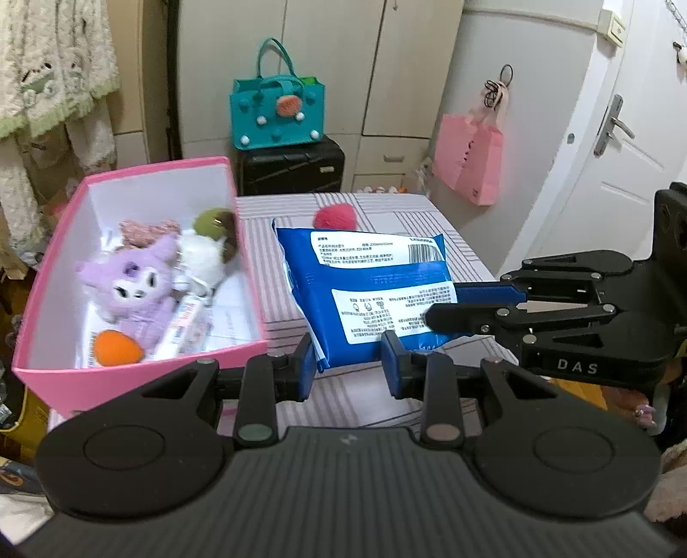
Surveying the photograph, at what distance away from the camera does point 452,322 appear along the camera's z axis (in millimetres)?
172

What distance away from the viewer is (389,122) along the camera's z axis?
4.022ft

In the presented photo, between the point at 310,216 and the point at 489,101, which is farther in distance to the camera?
the point at 489,101

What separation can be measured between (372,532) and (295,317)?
31.8cm

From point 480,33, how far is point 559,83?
469mm

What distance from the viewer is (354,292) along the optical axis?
172mm

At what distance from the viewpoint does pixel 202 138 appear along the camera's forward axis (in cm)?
99.9

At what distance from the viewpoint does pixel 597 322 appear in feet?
0.412

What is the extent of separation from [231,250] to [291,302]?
0.091 metres

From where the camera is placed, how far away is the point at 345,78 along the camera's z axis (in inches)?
40.75

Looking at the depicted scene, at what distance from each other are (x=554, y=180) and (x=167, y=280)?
98.9 cm

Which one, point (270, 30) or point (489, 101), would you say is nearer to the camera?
point (270, 30)

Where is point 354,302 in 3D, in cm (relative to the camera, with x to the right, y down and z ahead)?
(0.4, 2.0, 16.8)

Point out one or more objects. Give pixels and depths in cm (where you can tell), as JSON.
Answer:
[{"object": "orange ball", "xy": [118, 348], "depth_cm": 23.7}, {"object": "teal bag", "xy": [277, 114], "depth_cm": 88.9}, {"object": "purple plush", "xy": [129, 292], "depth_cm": 24.1}, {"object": "green ball", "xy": [211, 221]}, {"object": "white plush", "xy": [202, 258], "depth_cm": 30.5}, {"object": "pink pom-pom", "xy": [335, 217], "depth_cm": 44.8}]

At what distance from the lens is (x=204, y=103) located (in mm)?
916

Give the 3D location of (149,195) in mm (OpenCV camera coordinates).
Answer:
(-259, -92, 358)

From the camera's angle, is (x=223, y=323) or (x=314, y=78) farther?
(x=314, y=78)

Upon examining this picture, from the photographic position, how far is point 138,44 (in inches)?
29.07
